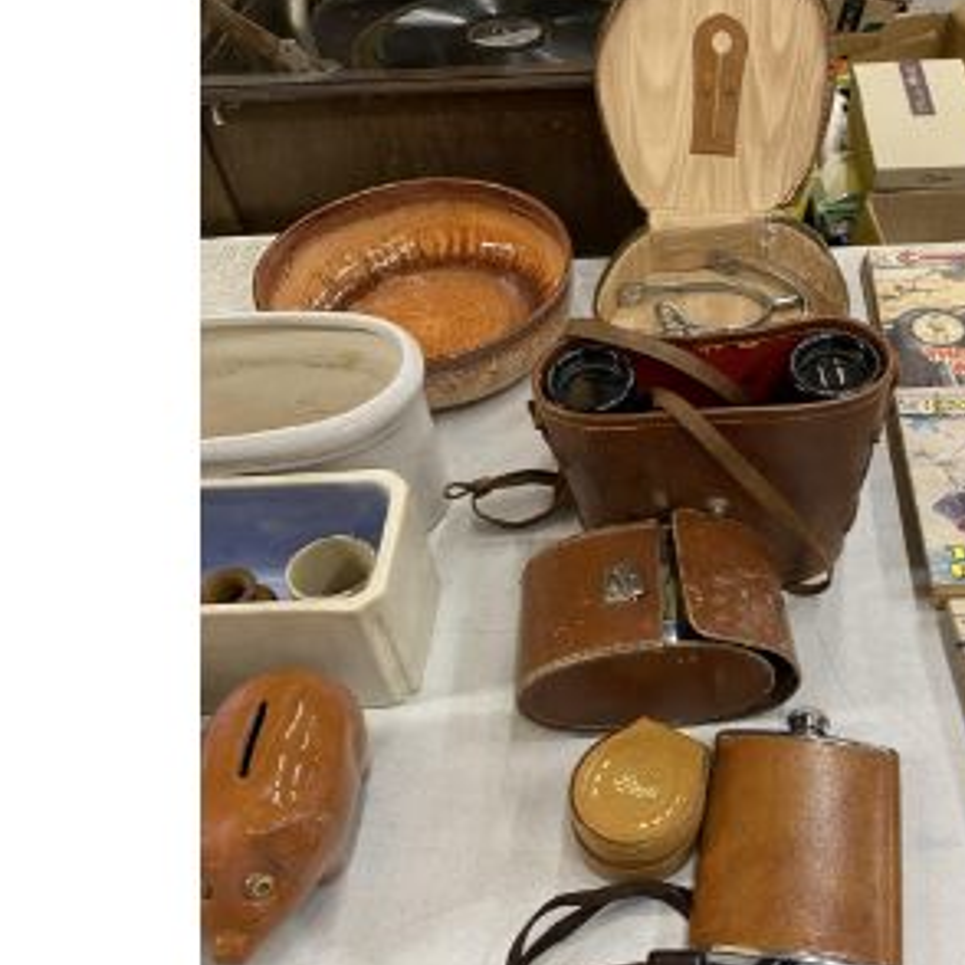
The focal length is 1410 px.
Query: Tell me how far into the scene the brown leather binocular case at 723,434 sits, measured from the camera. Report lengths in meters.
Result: 0.691 m
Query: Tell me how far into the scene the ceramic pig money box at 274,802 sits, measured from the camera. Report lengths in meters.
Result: 0.628 m
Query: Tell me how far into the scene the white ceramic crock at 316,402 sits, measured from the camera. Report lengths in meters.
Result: 0.825 m
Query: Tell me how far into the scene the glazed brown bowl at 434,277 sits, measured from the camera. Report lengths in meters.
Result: 0.966 m
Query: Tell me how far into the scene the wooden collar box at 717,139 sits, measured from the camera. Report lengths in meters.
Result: 0.946 m
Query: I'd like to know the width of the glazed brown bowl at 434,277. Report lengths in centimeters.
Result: 20.3 cm
